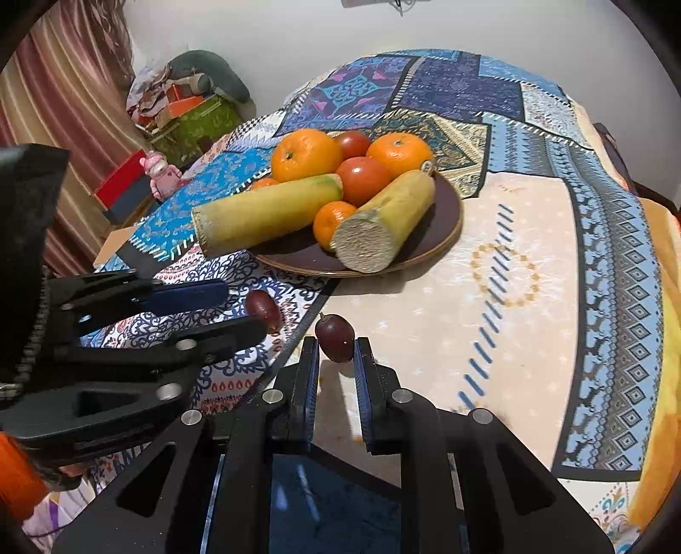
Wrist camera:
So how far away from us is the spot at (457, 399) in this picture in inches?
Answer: 4.4 inches.
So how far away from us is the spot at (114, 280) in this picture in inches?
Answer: 4.7 inches.
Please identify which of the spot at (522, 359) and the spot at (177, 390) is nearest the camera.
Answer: The spot at (177, 390).
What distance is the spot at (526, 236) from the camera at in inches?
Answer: 6.3 inches.
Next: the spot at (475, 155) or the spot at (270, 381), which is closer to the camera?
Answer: The spot at (270, 381).
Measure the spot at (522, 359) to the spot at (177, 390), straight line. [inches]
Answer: 6.4 inches.
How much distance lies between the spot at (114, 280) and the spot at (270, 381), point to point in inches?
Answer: 4.5 inches.
